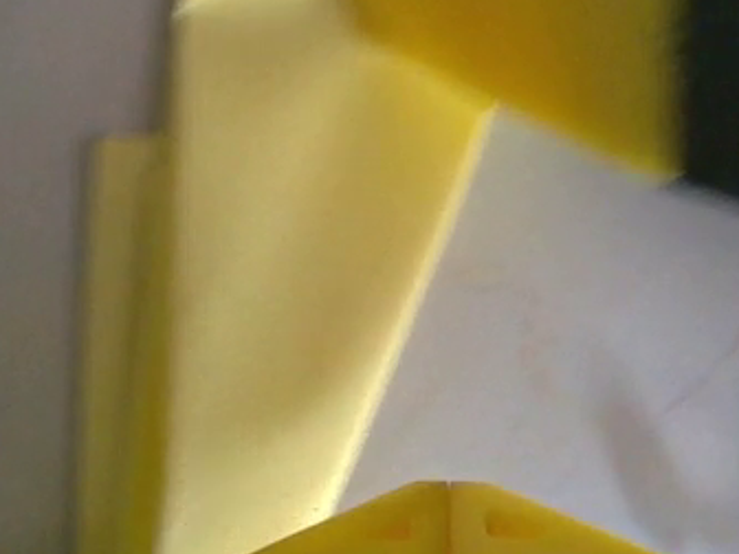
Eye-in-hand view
Along the viewing direction, how far away is point (570, 522)?
A: 763 mm
B: 81 mm
C: 361 mm
D: 171 mm
B
Point (572, 293) vs point (392, 152): is the first one farther from the camera?
A: No
B: Yes
B
How far back is point (445, 394) relative to point (14, 78), as seen by the camera?
A: 43 mm
B: 20 mm
A
is point (676, 394) more distant from the lens than point (69, 339)
A: No
B: Yes
B
Give an estimate of the distance between point (392, 152) and point (572, 293).
A: 75 mm
B: 43 mm
B
